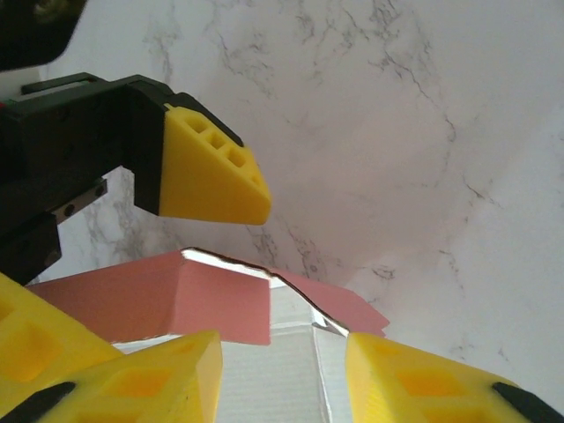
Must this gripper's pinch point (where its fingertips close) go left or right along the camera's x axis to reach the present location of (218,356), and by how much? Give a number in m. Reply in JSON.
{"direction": "left", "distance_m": 0.017}

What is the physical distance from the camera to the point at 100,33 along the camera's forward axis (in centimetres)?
34.5

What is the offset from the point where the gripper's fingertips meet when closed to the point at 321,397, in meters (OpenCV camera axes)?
(0.024, 0.077, 0.120)

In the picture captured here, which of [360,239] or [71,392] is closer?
[71,392]

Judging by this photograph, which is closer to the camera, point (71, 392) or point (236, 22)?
point (71, 392)

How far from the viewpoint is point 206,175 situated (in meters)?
0.161

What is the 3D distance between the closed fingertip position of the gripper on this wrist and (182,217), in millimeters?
106

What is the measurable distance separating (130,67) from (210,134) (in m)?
0.219

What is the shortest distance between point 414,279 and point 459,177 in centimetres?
6.7

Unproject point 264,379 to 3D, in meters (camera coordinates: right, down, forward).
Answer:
(-0.011, 0.109, 0.227)

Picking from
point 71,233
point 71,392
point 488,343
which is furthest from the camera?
point 71,233

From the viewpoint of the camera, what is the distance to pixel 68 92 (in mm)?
135

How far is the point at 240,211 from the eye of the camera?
16.5 centimetres

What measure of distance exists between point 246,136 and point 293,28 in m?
0.091

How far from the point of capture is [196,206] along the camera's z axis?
17.2 cm

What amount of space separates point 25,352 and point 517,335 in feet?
0.702

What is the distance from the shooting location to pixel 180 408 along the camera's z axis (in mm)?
62

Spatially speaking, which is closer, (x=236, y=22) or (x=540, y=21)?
(x=540, y=21)

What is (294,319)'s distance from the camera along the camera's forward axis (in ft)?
0.746

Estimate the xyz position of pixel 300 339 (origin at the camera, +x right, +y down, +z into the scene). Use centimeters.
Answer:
(1.2, 8.1, 22.4)

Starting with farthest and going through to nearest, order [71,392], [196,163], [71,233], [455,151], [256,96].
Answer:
[71,233]
[256,96]
[455,151]
[196,163]
[71,392]

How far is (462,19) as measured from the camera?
22.1 centimetres

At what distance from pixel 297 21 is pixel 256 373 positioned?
0.847ft

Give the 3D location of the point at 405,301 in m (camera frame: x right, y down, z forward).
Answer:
(0.074, 0.052, 0.205)

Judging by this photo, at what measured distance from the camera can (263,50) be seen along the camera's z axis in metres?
0.272

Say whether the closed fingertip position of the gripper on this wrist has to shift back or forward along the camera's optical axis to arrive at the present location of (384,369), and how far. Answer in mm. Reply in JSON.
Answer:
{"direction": "back", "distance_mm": 24}

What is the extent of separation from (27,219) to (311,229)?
15.6 cm
